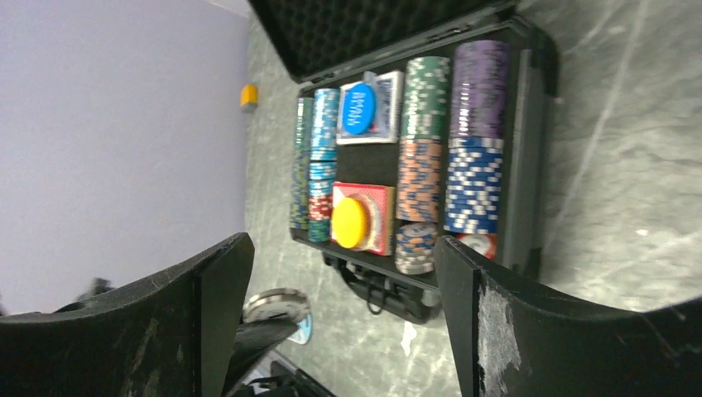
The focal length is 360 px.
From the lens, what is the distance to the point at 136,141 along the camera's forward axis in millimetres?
693

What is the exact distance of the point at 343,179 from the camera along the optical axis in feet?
1.32

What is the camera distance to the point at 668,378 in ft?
0.14

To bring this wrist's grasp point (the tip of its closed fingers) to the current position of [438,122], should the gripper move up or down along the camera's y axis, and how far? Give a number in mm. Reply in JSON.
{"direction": "up", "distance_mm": 78}

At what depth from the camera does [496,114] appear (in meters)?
0.25

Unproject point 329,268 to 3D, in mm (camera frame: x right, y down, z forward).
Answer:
(-40, 103, 517)

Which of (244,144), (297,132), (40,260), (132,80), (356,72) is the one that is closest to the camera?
(356,72)

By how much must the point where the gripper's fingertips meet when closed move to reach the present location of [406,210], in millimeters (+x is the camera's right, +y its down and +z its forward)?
(46, -7, 149)

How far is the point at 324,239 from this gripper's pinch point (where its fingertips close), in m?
0.28

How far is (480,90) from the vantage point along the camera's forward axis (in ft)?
0.82

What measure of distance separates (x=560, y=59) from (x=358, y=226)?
0.21m

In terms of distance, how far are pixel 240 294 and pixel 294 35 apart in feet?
1.33

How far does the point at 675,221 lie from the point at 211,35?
2.811 ft

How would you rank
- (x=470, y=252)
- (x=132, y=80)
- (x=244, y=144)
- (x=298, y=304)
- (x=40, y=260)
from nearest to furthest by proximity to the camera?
(x=470, y=252) < (x=298, y=304) < (x=40, y=260) < (x=132, y=80) < (x=244, y=144)

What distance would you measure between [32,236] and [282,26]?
0.55m

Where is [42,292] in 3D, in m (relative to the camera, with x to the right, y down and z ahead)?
(-0.532, 0.161, 0.600)

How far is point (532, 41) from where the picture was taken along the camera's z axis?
0.778 feet

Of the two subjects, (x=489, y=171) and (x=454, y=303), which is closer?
(x=454, y=303)

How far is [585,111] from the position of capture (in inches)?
10.01

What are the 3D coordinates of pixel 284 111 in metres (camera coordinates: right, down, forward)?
(-0.132, -0.154, 0.646)

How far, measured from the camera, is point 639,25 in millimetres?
230

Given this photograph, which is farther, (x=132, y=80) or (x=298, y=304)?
(x=132, y=80)

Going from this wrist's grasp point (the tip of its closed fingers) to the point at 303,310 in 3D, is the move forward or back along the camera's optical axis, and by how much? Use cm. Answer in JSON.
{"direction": "forward", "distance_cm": 8.5}

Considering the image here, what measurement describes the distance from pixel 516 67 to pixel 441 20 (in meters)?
0.09

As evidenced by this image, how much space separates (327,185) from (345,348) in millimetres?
229

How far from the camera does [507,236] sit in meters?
0.24

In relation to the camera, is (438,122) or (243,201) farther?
(243,201)
